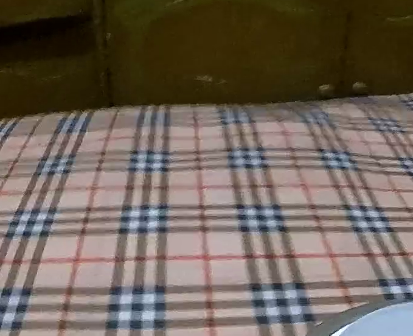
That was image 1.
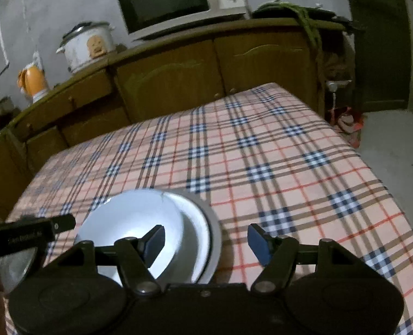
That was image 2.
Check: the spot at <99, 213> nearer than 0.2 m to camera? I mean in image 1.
No
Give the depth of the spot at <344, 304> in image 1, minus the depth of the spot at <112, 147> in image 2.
-0.227 m
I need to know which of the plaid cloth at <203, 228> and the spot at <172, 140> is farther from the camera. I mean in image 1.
The spot at <172, 140>
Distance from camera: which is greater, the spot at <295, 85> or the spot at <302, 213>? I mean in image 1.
The spot at <295, 85>
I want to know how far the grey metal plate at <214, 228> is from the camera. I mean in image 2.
0.193 m
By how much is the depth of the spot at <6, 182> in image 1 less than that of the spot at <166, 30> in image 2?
0.193 m
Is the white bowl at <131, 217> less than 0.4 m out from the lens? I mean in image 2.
Yes
